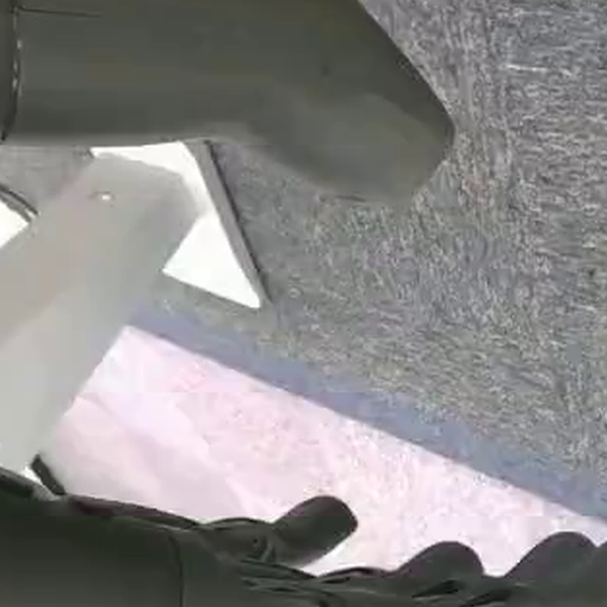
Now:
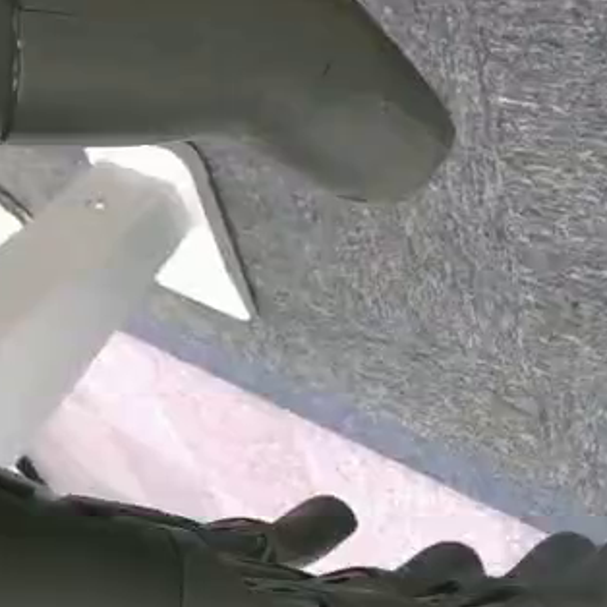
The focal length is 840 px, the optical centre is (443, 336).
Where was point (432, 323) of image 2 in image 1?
[445, 301]
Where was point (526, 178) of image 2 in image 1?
[537, 146]
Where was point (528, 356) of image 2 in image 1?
[544, 329]
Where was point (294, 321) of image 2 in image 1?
[306, 307]
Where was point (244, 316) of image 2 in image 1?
[255, 303]
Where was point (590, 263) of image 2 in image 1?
[605, 230]
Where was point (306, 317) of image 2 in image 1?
[318, 302]
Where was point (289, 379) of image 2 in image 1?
[302, 366]
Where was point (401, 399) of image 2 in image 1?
[416, 379]
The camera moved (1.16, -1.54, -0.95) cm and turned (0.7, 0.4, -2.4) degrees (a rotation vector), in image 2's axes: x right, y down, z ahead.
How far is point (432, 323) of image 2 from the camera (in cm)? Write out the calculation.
Match in image 1: (445, 301)
Lens distortion: small
Corrected for the turn = (445, 301) rotated by (-0.7, -0.4, 2.4) degrees = (440, 311)
Parallax in y = 311 - 323 = -12 px
Pixels from centre = 311 - 336 = -25 px
Depth = (focal length * move down - pixels from centre * move ahead) / parallax = (840 * (-1.54) - (-25) * (-0.95)) / (-12) = (-1293.6 - 23.75) / (-12) = -1317.35 / (-12) = 109.8 cm
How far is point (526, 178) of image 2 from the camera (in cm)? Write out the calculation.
Match in image 1: (537, 146)
Lens distortion: small
Corrected for the turn = (537, 146) rotated by (-0.7, -0.4, 2.4) degrees = (538, 161)
Parallax in y = 161 - 178 = -17 px
Pixels from centre = 161 - 336 = -175 px
Depth = (focal length * move down - pixels from centre * move ahead) / parallax = (840 * (-1.54) - (-175) * (-0.95)) / (-17) = (-1293.6 - 166.25) / (-17) = -1459.85 / (-17) = 85.9 cm
